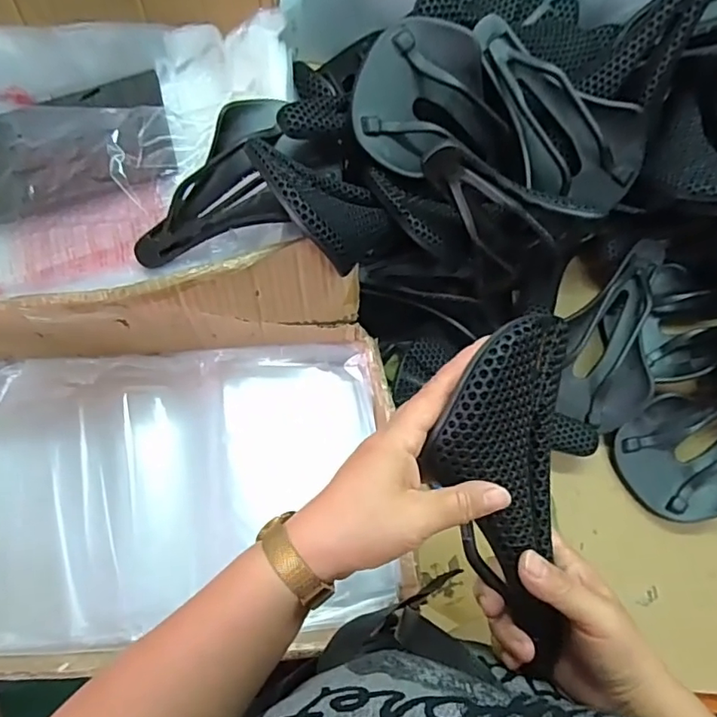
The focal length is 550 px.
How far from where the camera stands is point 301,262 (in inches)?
19.00

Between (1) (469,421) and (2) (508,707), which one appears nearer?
(2) (508,707)

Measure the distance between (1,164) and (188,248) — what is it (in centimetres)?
23.5

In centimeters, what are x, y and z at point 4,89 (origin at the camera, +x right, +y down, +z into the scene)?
(-39.6, -29.7, 62.1)

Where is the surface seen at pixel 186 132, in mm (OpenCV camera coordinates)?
(-192, -247, 628)

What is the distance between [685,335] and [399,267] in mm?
344

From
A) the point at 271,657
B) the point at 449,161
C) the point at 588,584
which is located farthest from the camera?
the point at 449,161

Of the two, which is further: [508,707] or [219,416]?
[219,416]

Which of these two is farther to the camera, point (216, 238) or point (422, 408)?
point (216, 238)

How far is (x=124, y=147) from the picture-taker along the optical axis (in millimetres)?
590

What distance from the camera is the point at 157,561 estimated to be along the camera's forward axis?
0.508 metres

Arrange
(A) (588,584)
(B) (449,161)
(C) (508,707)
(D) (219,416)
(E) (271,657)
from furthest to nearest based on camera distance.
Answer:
(D) (219,416) → (B) (449,161) → (A) (588,584) → (E) (271,657) → (C) (508,707)

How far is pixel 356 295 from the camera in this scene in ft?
1.755

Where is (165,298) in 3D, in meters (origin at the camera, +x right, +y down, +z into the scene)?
(-0.159, -0.047, 0.448)

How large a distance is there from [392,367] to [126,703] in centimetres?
42.3

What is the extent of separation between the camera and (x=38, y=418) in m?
0.527

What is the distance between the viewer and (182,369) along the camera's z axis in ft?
1.839

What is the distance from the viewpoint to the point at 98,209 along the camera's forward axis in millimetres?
598

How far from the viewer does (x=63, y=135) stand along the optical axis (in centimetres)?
60.8

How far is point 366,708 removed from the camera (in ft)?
0.698

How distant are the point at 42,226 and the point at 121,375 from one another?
0.630 ft

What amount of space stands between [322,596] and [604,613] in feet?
0.554

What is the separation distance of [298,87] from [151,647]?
0.550 m
